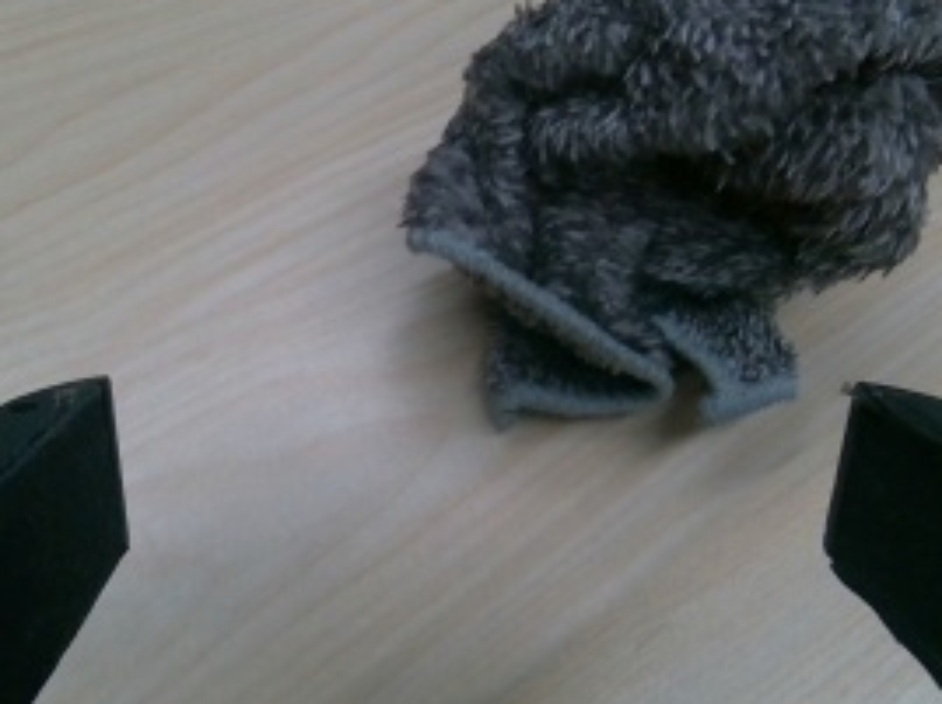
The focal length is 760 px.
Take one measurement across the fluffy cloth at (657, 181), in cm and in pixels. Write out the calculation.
True span ~ 8.6 cm
Endpoints: (468, 94), (862, 276)
Span in pixels = sqrt((862 - 468)**2 + (276 - 94)**2) = 434 px
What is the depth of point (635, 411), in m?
0.170
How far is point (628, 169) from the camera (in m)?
0.144
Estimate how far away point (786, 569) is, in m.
0.157
